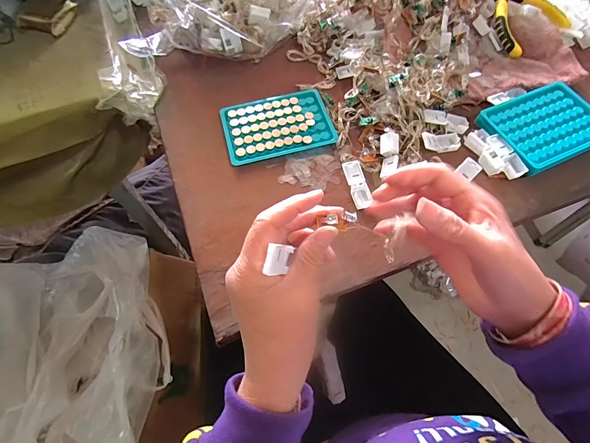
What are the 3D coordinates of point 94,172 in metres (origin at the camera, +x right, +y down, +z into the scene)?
(-0.305, -0.075, 0.517)

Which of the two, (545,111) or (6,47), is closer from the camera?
(545,111)

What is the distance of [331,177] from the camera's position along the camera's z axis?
0.394 metres

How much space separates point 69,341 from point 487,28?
2.470 feet

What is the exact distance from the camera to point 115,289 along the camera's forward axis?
456 mm

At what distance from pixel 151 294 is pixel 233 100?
0.343 metres

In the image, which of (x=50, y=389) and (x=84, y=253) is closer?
(x=50, y=389)

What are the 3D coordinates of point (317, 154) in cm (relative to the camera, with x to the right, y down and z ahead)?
(2.7, -8.1, 41.2)

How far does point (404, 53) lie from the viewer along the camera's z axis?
1.468ft

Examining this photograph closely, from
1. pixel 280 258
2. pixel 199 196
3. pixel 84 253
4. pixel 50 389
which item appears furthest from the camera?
pixel 84 253

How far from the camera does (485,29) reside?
474 mm

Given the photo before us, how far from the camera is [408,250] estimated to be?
13.46 inches

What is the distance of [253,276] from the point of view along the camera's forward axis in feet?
0.690

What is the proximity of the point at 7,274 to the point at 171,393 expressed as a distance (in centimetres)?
29.9

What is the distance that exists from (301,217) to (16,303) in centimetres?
49.2

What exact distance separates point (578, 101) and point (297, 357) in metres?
0.465

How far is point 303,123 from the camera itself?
0.419m

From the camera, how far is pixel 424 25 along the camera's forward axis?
1.468ft

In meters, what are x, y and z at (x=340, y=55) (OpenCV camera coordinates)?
(0.065, -0.237, 0.485)

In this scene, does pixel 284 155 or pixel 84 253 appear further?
pixel 84 253

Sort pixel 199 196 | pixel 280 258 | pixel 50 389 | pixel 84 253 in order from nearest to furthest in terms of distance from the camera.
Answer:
pixel 280 258 < pixel 199 196 < pixel 50 389 < pixel 84 253

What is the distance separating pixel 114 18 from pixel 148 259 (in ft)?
1.285

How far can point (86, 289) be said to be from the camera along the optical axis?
55.9cm
